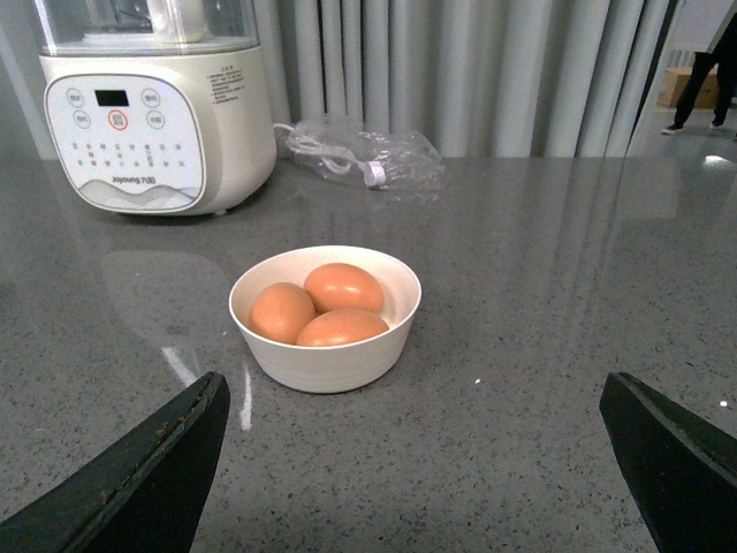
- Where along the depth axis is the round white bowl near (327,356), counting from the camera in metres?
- Looks like 0.238 m.
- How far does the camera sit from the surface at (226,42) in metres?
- Roughly 0.448 m.
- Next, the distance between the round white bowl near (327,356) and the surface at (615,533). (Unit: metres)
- roughly 0.152 m
